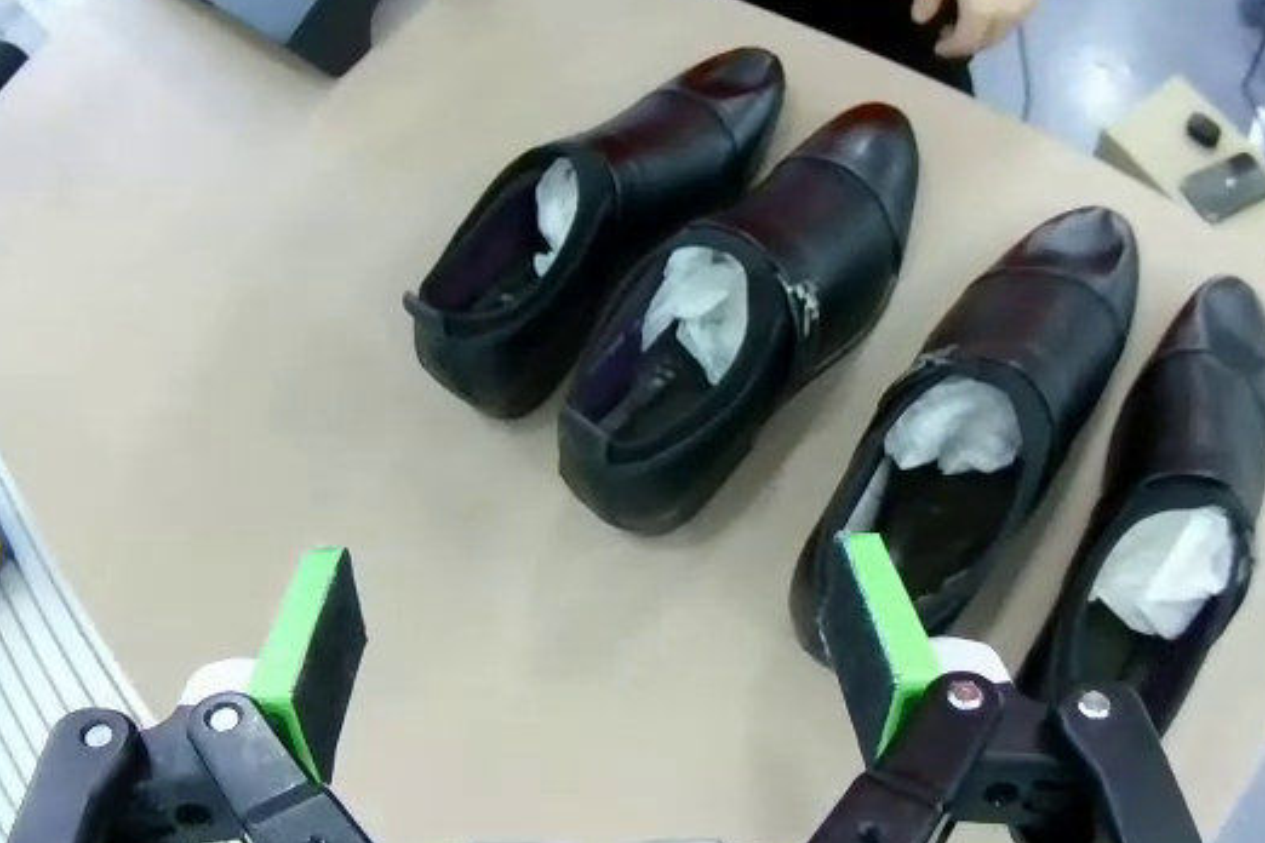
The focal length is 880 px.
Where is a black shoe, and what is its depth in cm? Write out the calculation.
Location: (667, 364)
Endpoints: (671, 240), (815, 377)
Span in the image = √((815 − 671)² + (377 − 240)²) = 199 px
Actual span ≈ 9.4 cm
Distance = focal length × actual span ÷ span in the image = 880 × 9.4 ÷ 199 = 41.6 cm
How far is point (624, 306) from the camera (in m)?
0.410
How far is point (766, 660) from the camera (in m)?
0.382
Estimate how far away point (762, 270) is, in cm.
37.7
